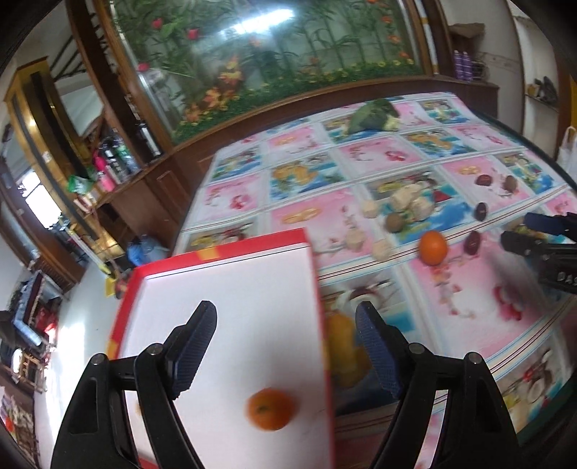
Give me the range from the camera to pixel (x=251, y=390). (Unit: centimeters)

15.7 centimeters

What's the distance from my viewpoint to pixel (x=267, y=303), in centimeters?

21.6 centimeters

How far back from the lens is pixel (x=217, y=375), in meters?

0.173 meters

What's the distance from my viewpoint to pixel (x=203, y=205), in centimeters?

40.2 centimeters

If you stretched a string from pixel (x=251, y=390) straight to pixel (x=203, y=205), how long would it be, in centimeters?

34.0 centimeters

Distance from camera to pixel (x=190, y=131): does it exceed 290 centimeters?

no

